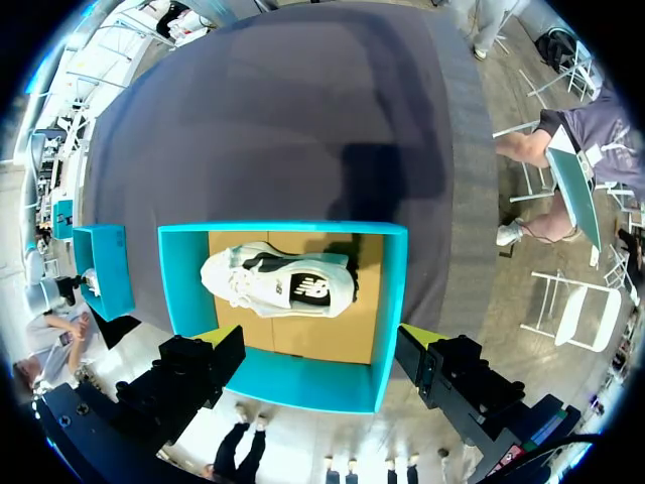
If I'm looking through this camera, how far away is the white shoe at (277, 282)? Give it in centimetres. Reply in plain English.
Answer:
It's 29.9 cm away.
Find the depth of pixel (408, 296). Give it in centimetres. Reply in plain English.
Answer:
Maybe 36.5 cm.
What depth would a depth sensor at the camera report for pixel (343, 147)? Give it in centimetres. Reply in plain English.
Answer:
34.9 cm or so.
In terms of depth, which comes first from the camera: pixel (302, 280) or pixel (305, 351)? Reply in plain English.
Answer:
That's pixel (302, 280).
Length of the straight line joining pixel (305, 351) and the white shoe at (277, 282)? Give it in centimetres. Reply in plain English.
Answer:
I get 20.5 cm.
